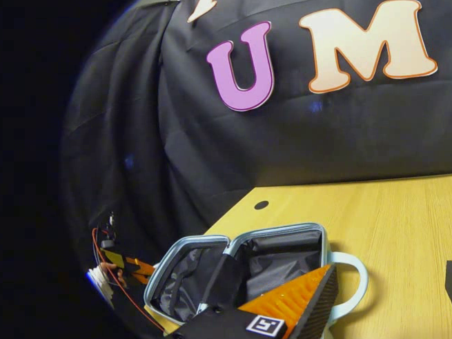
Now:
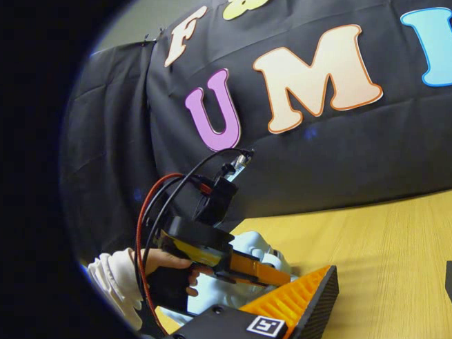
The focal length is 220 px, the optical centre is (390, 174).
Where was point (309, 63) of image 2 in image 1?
[364, 27]
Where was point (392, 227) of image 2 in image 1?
[434, 202]
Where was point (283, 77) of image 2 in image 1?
[333, 37]
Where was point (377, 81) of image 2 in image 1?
[433, 56]
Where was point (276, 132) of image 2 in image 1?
[317, 91]
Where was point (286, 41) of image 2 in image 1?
[339, 4]
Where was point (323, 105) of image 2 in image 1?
[375, 70]
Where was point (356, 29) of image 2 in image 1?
[416, 4]
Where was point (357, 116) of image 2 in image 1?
[407, 87]
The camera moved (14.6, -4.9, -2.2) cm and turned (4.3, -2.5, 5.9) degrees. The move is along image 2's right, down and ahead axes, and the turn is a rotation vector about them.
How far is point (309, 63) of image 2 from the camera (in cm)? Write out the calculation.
Match in image 1: (364, 27)
Lens distortion: too large to triangulate
Depth ≈ 56.0 cm
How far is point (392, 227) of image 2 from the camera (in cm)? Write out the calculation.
Match in image 1: (434, 202)
Lens distortion: too large to triangulate
Depth ≈ 57.8 cm
